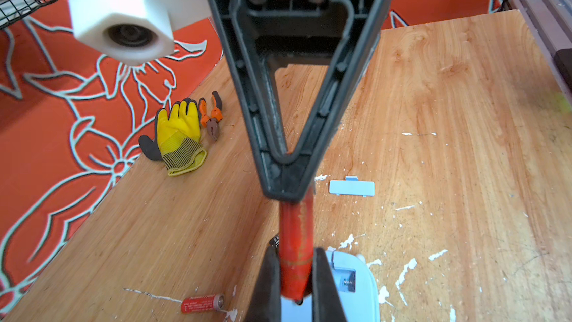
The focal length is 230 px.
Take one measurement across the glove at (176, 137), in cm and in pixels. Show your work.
Real size ~ 12.9 cm
Edges: (141, 149), (200, 130)
Apparent size = sqrt((200 - 141)**2 + (149 - 130)**2) = 62 px
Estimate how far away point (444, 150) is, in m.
0.288
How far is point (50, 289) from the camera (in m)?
0.336
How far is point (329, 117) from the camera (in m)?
0.072
